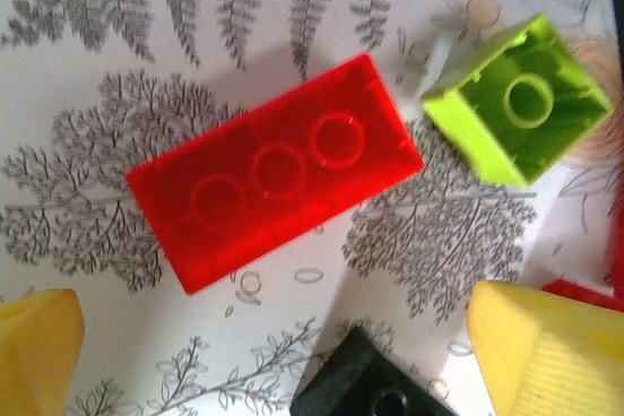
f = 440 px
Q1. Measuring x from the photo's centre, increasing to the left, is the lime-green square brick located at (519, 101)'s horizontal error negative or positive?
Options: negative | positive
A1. negative

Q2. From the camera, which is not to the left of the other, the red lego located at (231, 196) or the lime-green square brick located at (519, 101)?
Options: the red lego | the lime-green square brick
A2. the lime-green square brick

